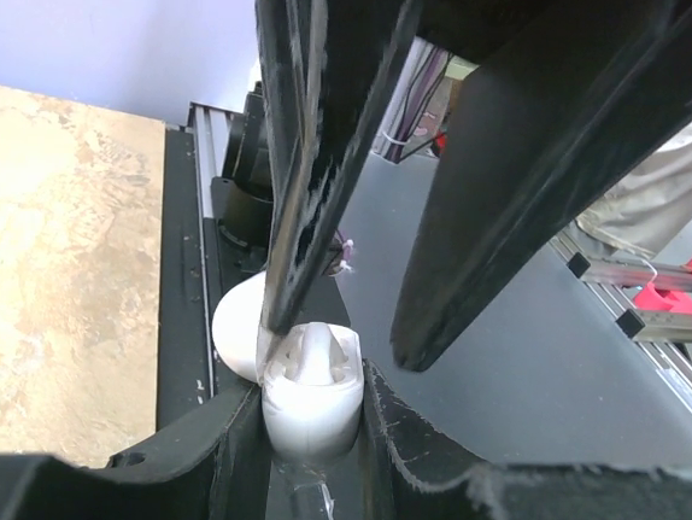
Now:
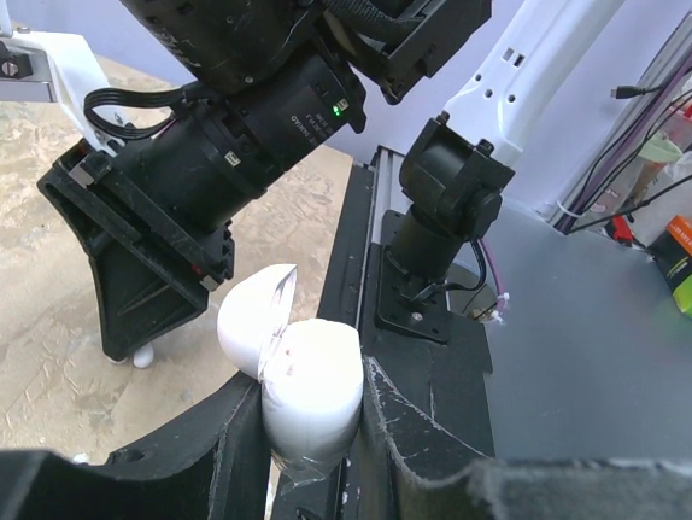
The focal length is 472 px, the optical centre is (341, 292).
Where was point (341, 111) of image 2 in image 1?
moved
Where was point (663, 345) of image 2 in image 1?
hidden
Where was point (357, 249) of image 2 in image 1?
[191, 228]
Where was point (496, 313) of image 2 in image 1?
[343, 262]
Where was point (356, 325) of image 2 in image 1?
[206, 312]
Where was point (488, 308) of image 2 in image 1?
[333, 258]
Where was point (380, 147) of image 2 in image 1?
[193, 104]
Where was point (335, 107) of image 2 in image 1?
moved
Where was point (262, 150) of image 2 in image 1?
moved
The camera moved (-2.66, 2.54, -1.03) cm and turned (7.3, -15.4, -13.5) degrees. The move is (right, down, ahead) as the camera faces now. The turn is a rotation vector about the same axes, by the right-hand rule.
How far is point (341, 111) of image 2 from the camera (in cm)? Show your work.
Same point in image 1: it moved, so can't triangulate
Depth ~ 22.7 cm
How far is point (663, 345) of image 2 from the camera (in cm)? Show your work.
Same point in image 1: hidden, so can't triangulate
Depth ~ 56.0 cm
